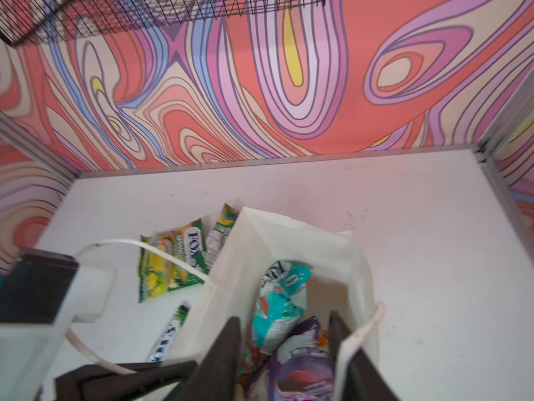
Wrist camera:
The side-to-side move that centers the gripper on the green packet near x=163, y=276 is 23.5 centimeters to the left.
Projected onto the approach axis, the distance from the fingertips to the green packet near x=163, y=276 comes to 28.5 centimeters.
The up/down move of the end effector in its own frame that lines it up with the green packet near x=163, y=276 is 25.0 centimeters down.
